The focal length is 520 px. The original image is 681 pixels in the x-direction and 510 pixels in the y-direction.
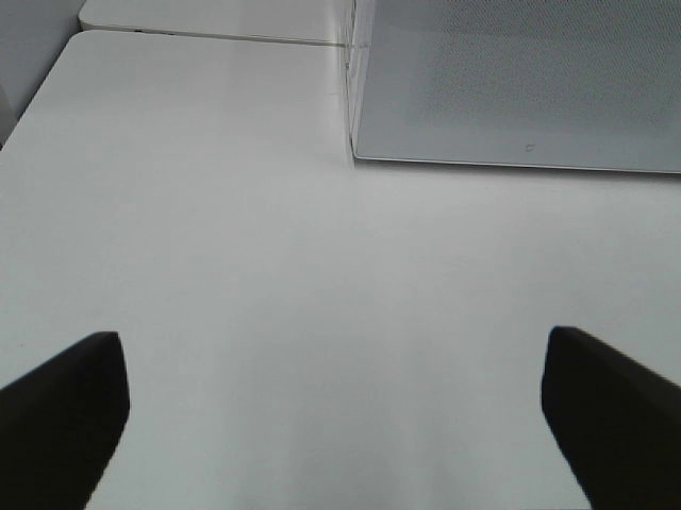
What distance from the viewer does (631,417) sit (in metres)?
0.091

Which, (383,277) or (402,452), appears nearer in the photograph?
(402,452)

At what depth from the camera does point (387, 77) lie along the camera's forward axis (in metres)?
0.449

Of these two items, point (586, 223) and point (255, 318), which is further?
point (586, 223)

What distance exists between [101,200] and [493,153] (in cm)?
37.3

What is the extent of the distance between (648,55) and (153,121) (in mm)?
469

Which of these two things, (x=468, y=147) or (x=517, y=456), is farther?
(x=468, y=147)

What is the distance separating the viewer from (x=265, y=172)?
0.520 m

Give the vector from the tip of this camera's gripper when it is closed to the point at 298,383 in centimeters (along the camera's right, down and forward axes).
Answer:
(-2.9, 7.6, 25.5)

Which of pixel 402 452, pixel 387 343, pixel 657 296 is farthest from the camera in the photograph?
pixel 657 296

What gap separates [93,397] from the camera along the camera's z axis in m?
0.104

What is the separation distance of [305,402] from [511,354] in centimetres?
16.1

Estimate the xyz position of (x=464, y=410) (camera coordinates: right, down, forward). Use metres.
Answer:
(0.089, 0.126, 0.371)

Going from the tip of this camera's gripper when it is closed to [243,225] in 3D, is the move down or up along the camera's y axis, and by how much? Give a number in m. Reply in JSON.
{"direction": "up", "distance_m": 0.037}

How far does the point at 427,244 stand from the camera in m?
0.471

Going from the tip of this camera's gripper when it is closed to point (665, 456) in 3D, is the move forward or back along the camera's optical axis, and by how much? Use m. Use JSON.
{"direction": "back", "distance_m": 0.039}

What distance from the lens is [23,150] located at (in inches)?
20.31

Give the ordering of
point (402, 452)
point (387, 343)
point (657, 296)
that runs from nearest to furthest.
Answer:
point (402, 452)
point (387, 343)
point (657, 296)

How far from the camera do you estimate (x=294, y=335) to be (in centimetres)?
40.1

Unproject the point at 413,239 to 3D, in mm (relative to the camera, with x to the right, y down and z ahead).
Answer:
(68, 7, 474)

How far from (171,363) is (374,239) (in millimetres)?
198

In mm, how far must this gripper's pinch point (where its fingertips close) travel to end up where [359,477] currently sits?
249

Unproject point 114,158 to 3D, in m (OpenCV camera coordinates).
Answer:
(-0.220, -0.072, 0.518)

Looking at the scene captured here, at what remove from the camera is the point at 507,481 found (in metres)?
0.342

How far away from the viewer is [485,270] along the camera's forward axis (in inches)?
17.94

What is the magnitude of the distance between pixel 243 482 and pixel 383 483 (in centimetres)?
8.8

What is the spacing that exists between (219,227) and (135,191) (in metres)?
0.092
